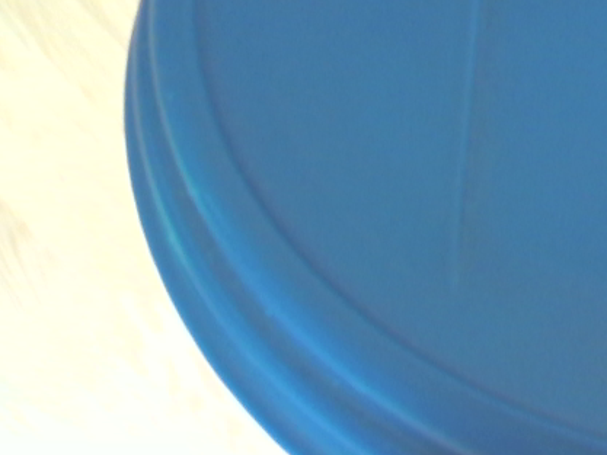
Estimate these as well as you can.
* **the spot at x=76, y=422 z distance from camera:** 13.9 inches.
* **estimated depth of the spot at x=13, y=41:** 11.3 inches.
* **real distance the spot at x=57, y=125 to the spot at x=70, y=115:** 0.2 inches.
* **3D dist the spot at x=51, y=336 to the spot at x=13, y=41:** 4.3 inches.
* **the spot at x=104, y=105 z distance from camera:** 11.8 inches.
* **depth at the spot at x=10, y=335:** 13.0 inches.
